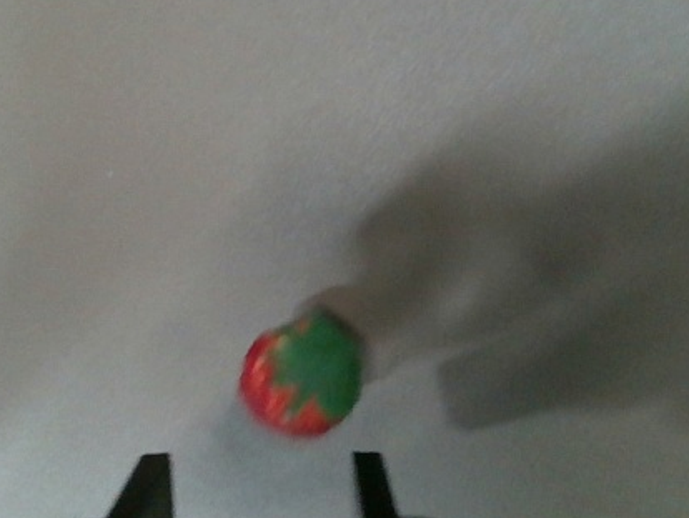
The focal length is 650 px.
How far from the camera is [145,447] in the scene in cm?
22.3

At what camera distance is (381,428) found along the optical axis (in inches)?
7.18

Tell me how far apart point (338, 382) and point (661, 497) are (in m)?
0.082

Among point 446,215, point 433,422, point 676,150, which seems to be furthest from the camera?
point 433,422

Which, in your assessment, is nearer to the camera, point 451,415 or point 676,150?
point 676,150

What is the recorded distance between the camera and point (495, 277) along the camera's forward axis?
0.154 meters

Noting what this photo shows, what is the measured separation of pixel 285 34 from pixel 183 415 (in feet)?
0.415

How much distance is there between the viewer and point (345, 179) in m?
0.158

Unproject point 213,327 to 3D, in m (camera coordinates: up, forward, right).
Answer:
(-0.020, 0.191, -0.039)

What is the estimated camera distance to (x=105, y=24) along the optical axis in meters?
0.166

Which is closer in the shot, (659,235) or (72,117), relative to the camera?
(659,235)

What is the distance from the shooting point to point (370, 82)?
0.483 ft

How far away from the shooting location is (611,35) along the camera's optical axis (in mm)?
127

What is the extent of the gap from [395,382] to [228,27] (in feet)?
0.329

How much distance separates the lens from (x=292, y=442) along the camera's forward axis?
0.197m

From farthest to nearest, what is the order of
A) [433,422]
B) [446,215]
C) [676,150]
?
[433,422], [446,215], [676,150]

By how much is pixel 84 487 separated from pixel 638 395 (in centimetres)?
20.3

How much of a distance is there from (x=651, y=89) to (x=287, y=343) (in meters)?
0.096

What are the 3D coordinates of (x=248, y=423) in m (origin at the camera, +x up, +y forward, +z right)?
(-0.051, 0.199, -0.030)

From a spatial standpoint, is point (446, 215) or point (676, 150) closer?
point (676, 150)

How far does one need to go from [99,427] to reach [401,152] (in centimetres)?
15.5

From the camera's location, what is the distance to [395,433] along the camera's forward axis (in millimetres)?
181

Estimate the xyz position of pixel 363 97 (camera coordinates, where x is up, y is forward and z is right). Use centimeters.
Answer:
(3.7, 14.9, 0.4)
